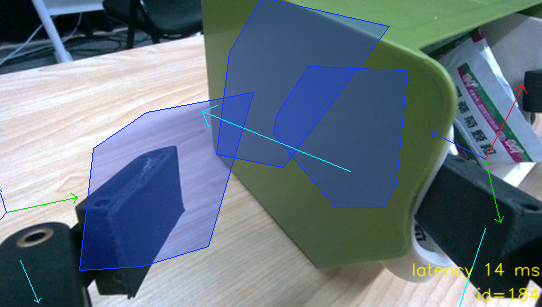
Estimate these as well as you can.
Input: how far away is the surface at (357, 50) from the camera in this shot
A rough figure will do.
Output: 8 cm.
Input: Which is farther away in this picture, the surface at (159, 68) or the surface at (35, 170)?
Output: The surface at (159, 68).
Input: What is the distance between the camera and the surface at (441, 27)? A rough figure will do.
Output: 9 cm.
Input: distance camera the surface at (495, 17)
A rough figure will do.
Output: 10 cm.
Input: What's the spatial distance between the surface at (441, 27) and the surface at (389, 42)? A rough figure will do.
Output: 3 cm.
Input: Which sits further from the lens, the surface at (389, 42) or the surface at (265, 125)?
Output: The surface at (265, 125).
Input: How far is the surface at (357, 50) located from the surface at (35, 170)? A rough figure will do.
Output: 23 cm.
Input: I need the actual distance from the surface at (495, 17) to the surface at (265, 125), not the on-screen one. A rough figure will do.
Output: 10 cm.
